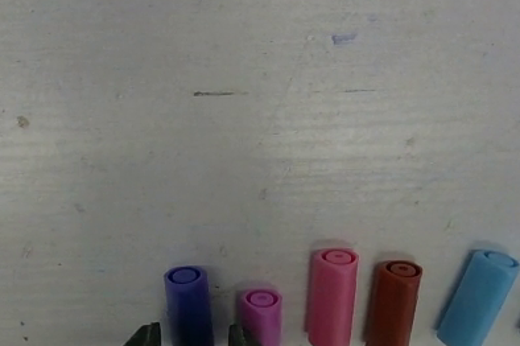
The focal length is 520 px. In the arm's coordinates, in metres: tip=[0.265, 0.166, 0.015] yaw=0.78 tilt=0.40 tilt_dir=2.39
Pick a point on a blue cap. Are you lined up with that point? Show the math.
Blue cap: at (475, 303)
Where the gripper would land: (193, 314)
Offset right in the picture ≈ 0.081 m
Offset up in the picture ≈ 0.005 m
Picture right, in the arm's axes = (cos(yaw), sin(yaw)) = (cos(0.78), sin(0.78)) = (0.711, 0.703)
Picture up, in the arm's axes = (-sin(yaw), cos(yaw)) = (-0.703, 0.711)
Move = offset right * picture right + offset up * picture up = 0.081 * (0.711, 0.703) + 0.005 * (-0.703, 0.711) = (0.054, 0.060) m
New position = tip + move = (0.265, 0.166) + (0.054, 0.060) = (0.319, 0.226) m
Distance to move = sqrt(0.054^2 + 0.060^2) = 0.081 m
Lined up (within 0.02 m)? 0.081 >= 0.02, so no
